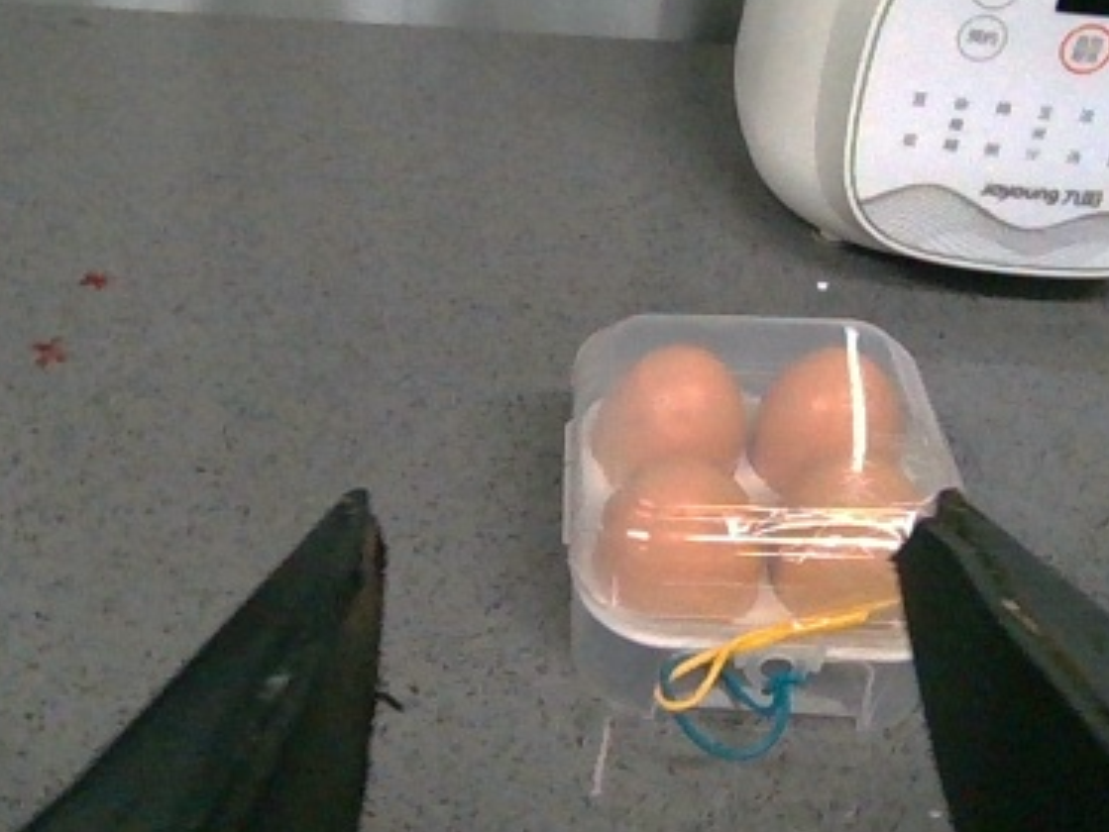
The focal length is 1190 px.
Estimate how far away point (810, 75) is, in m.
0.460
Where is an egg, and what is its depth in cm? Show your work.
Pixel: (673, 548)
Edges: (677, 459), (677, 616)
Size in the image = 616 - 459 = 157 px
Actual size: about 3.8 cm
Depth = focal length * actual size / size in the image = 1190 * 3.8 / 157 = 28.8 cm
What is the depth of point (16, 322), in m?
0.438
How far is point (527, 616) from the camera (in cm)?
32.8
